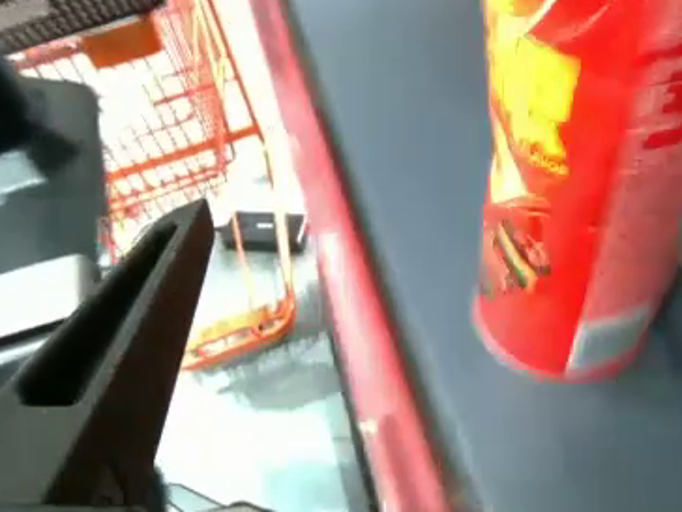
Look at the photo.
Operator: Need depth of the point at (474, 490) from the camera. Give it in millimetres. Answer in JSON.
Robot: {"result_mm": 208}
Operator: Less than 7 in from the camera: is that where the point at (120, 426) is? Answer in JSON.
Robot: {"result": true}
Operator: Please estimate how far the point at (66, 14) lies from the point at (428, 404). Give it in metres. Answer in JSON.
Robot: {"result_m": 0.610}
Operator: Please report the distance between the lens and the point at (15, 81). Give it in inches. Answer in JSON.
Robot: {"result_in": 19.0}
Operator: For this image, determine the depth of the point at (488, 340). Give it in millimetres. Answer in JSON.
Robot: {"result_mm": 234}
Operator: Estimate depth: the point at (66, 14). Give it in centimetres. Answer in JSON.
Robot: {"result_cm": 65.9}
